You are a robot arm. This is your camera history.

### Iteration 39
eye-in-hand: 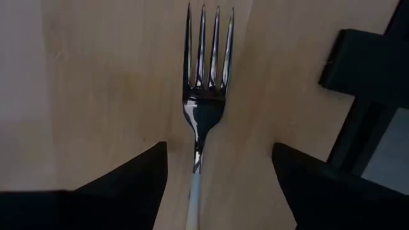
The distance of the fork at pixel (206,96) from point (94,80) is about 5.7 cm.
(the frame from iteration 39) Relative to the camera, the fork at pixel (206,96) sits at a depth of 10.2 cm.
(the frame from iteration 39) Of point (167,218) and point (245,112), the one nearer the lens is point (245,112).

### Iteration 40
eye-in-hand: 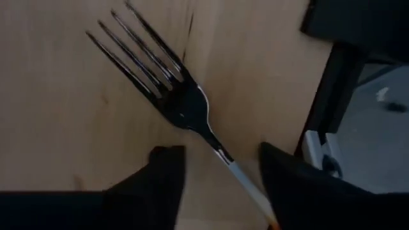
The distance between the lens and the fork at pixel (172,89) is 8.4 cm.

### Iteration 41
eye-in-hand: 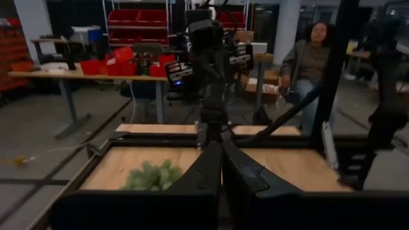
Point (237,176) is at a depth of 7.8 cm.
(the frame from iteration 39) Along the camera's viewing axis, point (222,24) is 9.2 cm out.
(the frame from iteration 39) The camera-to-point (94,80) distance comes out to 10.4 cm.
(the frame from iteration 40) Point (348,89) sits 8.9 cm from the camera.
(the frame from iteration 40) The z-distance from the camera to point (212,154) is 9.7 cm.
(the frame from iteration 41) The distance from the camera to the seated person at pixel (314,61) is 238.4 cm.
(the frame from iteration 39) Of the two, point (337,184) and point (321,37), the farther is point (321,37).
